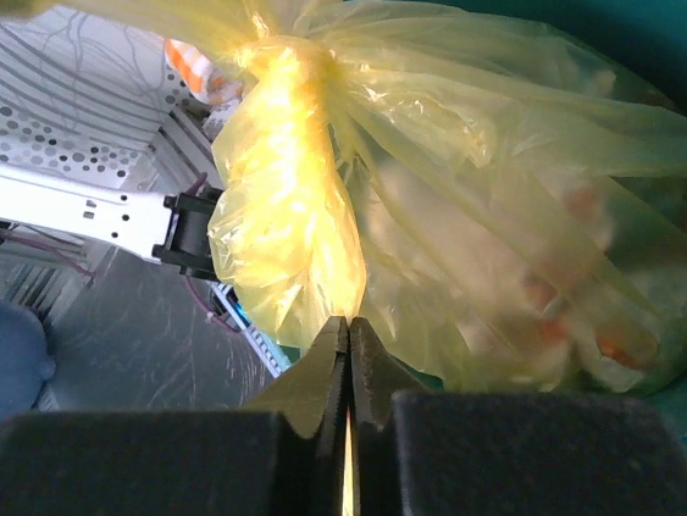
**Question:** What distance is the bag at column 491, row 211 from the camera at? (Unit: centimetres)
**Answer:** 20.9 cm

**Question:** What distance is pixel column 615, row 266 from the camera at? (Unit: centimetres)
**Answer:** 20.9 cm

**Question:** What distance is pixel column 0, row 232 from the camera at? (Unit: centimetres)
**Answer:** 67.1 cm

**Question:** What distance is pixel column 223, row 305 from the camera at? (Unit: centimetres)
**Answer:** 58.3 cm

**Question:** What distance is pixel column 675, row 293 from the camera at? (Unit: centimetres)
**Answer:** 20.9 cm

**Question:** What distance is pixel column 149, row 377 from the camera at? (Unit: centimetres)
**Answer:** 63.2 cm

